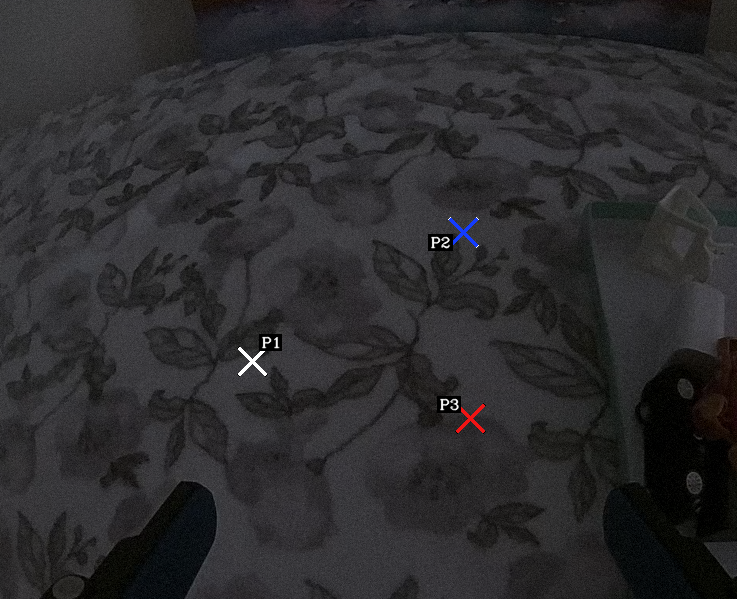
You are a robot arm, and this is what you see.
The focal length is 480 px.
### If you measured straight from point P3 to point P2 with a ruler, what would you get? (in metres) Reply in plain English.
A string stretched from point P3 to point P2 would measure 0.124 m.

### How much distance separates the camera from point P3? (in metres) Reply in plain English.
Measured from the camera, point P3 is 0.231 m away.

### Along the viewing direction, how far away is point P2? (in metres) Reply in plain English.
From where the picture was taken, point P2 is about 0.300 m away.

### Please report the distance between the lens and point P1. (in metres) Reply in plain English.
The depth of point P1 is 0.270 m.

